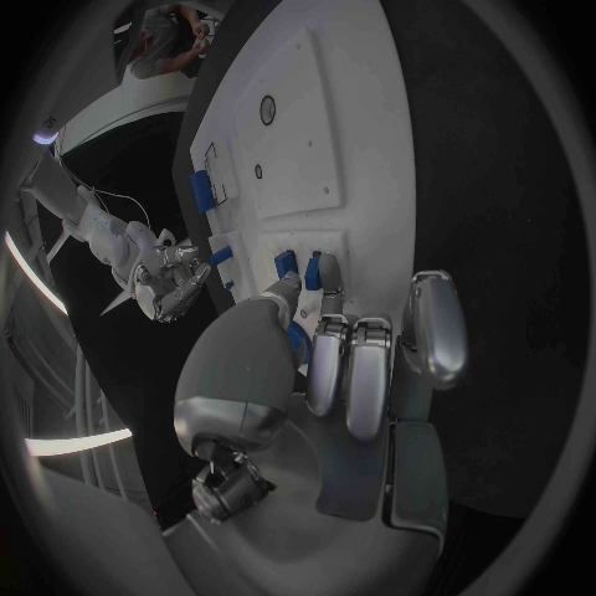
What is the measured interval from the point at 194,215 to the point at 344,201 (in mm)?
496

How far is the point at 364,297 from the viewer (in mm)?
141

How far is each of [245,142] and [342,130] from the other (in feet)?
0.36

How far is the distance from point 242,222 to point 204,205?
9.6 centimetres

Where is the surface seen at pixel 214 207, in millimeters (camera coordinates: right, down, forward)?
(-168, -141, 282)

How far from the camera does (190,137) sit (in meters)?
0.26

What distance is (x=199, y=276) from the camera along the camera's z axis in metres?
0.21

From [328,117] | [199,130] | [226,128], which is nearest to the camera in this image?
[328,117]

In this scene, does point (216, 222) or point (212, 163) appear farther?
point (216, 222)

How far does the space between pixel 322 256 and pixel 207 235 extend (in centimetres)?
39.3

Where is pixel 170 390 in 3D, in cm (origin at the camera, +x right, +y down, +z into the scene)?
(-89.3, 50.3, 88.5)

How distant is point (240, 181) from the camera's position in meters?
0.19

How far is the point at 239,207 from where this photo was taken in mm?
221

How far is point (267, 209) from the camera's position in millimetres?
167

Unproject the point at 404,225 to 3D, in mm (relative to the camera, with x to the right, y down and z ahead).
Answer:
(68, -39, 94)

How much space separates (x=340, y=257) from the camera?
13.0cm

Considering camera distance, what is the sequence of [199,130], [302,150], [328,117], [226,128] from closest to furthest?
[328,117] < [302,150] < [226,128] < [199,130]

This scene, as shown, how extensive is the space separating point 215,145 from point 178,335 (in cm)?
111.7

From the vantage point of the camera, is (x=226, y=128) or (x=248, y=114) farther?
(x=226, y=128)

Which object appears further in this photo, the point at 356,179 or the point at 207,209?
the point at 207,209

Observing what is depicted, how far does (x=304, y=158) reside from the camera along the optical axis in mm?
112

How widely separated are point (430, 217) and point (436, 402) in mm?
140

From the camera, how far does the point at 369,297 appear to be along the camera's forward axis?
0.14m
